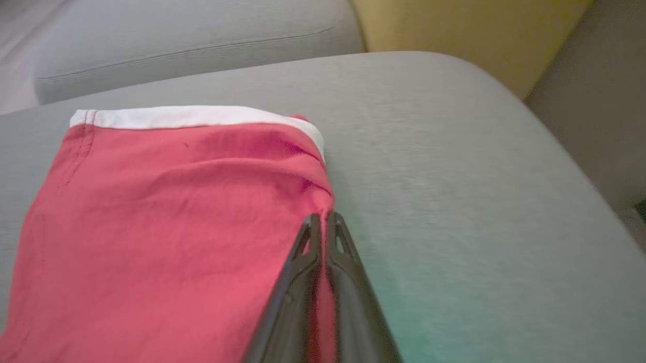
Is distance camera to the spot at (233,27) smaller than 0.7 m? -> Yes.
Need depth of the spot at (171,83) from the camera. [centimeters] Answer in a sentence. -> Along the camera's viewing axis, the spot at (171,83) is 27.8 cm out.
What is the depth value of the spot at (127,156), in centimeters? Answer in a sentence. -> The distance from the camera to the spot at (127,156) is 18.7 cm.
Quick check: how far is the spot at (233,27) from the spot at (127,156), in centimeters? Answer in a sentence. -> In the real scene, the spot at (233,27) and the spot at (127,156) are separated by 30.8 cm, point to point.
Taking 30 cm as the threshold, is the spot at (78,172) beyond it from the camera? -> No.
